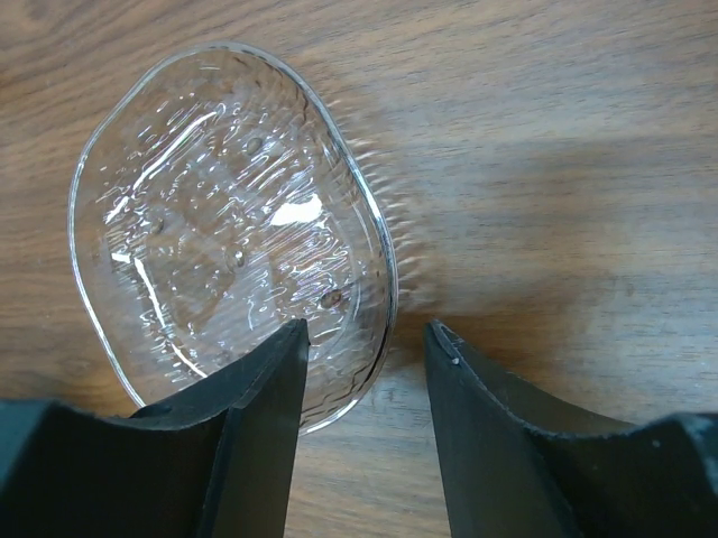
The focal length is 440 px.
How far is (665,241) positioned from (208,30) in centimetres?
17.8

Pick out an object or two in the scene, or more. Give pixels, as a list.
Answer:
- clear glass plate [213, 213]

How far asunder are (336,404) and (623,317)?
10.5 centimetres

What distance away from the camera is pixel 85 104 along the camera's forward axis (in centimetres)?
20.6

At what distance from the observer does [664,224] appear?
12.1 cm

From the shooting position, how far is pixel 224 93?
0.167 metres

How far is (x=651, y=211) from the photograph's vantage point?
0.400 feet

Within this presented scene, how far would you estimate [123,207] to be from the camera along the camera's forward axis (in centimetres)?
19.9

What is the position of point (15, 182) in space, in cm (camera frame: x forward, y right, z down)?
(23.6, -19.1, -5.1)

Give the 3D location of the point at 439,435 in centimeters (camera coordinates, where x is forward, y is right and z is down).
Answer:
(12.1, 2.0, 4.4)

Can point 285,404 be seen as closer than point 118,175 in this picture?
Yes

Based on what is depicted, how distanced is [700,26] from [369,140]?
95 millimetres

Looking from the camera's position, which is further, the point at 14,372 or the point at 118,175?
the point at 14,372

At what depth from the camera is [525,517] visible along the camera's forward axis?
2.41 inches

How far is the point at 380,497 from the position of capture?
0.565 feet

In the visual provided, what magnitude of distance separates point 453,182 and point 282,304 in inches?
3.17

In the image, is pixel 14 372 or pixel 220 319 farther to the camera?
pixel 14 372

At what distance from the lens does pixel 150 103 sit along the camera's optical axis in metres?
0.185
